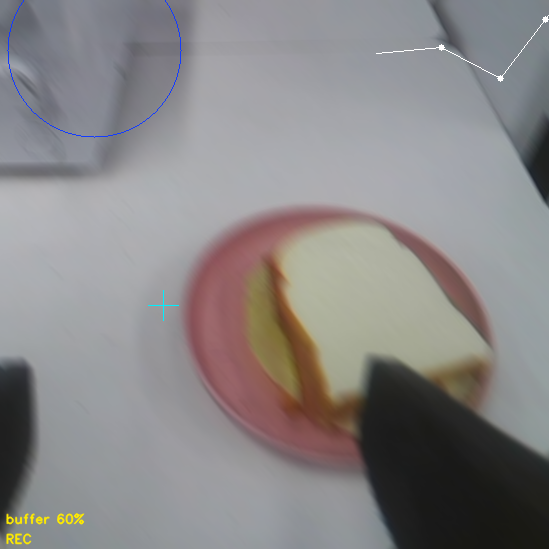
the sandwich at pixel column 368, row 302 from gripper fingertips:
11.1in
